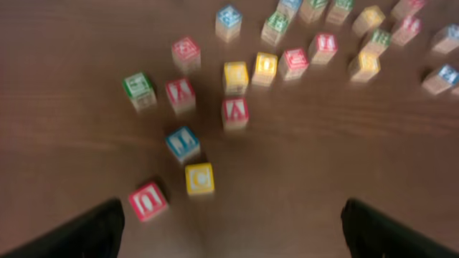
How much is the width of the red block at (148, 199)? roughly 3.2 cm
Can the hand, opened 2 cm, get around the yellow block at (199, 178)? no
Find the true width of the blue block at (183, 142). roughly 3.1 cm
